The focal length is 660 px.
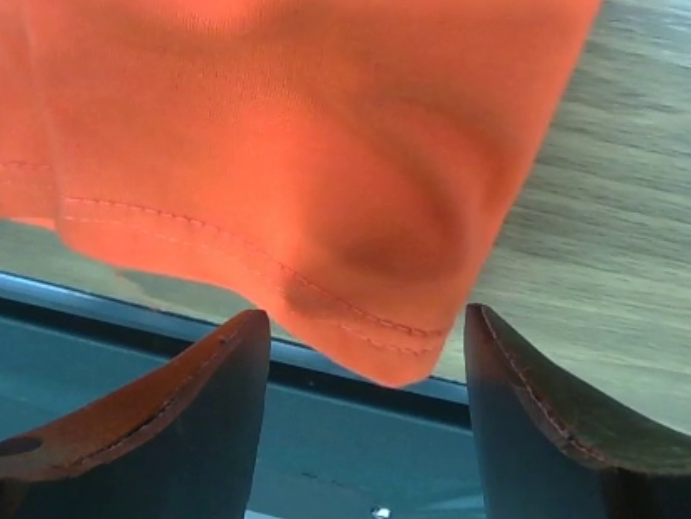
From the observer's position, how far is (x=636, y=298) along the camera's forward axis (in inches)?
6.33

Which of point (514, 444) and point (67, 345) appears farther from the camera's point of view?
point (67, 345)

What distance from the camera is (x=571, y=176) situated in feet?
0.453

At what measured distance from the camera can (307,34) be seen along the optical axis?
119mm

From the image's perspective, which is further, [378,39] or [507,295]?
[507,295]

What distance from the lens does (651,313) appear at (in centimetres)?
16.4

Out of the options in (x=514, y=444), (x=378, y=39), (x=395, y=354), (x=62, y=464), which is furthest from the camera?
(x=395, y=354)

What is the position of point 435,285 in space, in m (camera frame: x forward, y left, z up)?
(0.151, -0.021, -0.006)

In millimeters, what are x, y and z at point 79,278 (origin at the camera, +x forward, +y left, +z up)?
(216, 84, -6)

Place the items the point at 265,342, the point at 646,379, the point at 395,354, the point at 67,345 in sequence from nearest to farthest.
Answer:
the point at 265,342 < the point at 395,354 < the point at 646,379 < the point at 67,345

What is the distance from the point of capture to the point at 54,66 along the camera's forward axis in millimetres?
135

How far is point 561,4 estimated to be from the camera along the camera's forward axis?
0.350 ft

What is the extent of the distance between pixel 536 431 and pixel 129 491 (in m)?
0.046

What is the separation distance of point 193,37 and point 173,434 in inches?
2.92

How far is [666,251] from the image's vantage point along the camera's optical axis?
14.7 centimetres

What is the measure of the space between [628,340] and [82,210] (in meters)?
0.142

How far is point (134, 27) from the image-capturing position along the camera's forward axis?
12.4 cm

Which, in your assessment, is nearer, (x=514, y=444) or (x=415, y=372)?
(x=514, y=444)

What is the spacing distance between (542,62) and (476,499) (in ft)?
0.663

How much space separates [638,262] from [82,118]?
129 mm

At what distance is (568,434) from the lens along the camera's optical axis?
7.6 centimetres

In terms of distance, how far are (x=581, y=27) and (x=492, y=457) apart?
7.4 centimetres

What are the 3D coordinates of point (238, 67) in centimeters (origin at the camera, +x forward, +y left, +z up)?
(12.7, 2.0, 3.7)
